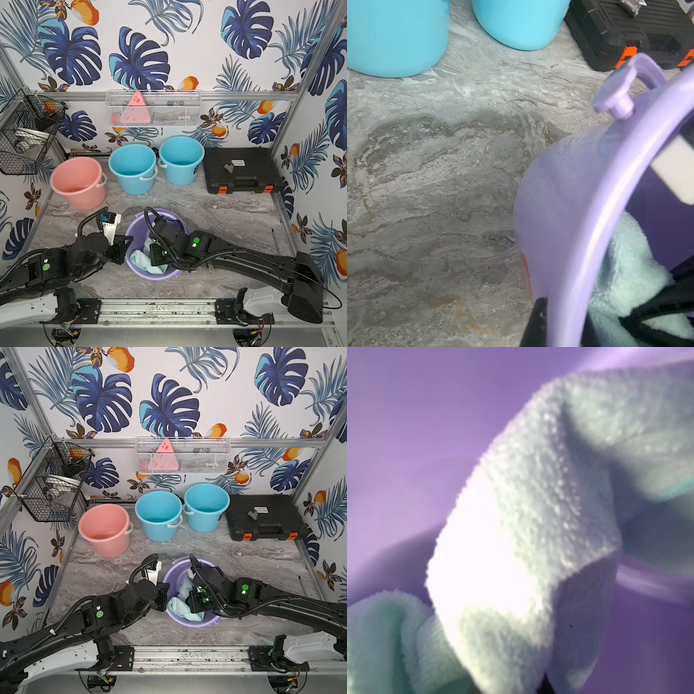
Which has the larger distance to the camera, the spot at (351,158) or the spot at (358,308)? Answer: The spot at (351,158)
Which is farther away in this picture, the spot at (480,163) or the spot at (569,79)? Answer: The spot at (569,79)
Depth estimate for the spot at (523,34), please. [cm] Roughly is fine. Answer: 41 centimetres
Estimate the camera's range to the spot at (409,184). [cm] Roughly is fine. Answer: 30 centimetres
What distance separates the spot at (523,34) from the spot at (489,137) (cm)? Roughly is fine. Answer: 18 centimetres
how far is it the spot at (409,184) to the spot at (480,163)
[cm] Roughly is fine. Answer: 8 centimetres
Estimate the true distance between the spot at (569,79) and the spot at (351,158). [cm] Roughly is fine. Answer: 34 centimetres
